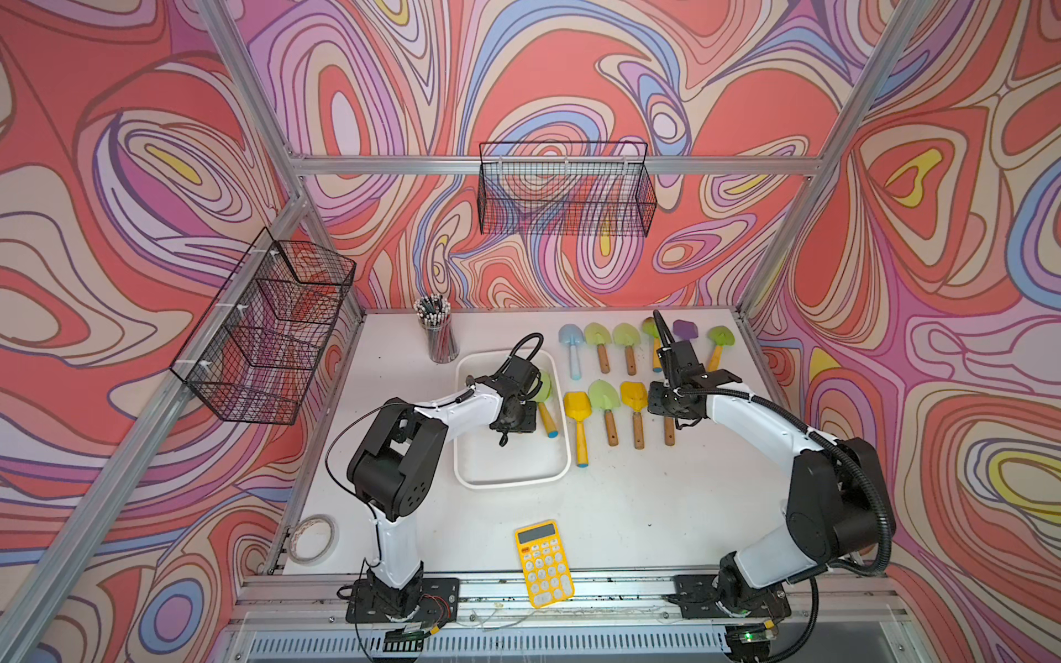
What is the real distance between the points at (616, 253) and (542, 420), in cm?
50.6
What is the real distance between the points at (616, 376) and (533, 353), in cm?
30.1
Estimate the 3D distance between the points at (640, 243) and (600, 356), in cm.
32.6
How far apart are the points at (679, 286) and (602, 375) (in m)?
0.392
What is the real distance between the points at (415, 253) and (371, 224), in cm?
13.2
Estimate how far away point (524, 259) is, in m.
1.139
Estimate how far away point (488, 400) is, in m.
0.662
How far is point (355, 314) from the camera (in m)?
1.239
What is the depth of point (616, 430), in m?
0.964
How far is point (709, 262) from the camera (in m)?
1.148
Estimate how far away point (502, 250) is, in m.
1.104
